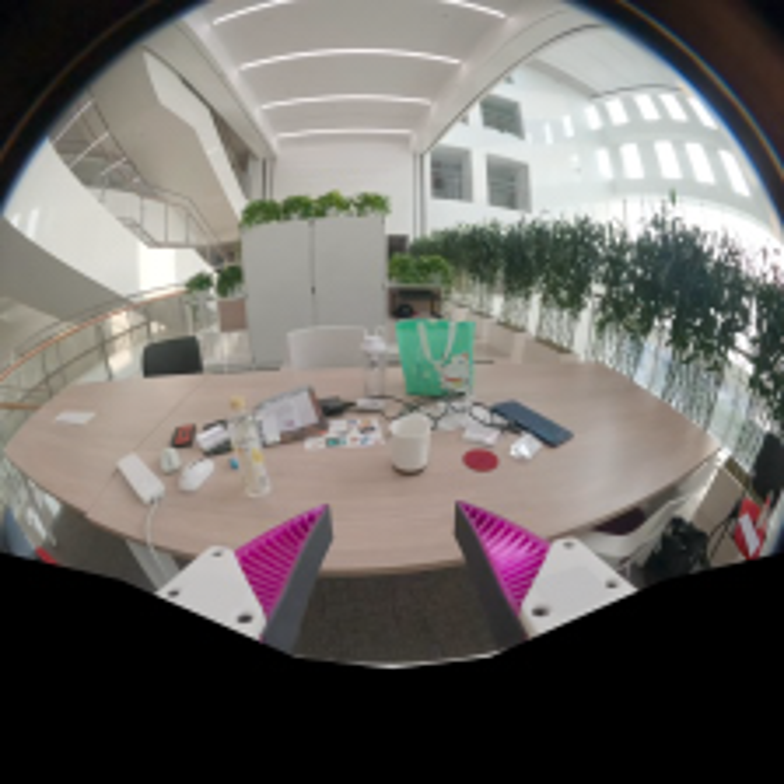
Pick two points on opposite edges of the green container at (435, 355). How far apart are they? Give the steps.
Physical size ~ 23.3 cm
Edges: (400, 358), (470, 358)
Apparent size = 470 - 400 = 70 px
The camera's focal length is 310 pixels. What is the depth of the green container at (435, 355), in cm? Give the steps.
Distance from the camera = focal length * physical size / apparent size = 310 * 23.3 / 70 = 103.2 cm
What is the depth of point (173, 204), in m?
3.835
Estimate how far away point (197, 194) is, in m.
4.651
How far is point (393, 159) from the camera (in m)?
6.892
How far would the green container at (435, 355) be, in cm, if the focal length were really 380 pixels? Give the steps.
Distance from the camera = focal length * physical size / apparent size = 380 * 23.3 / 70 = 126.5 cm
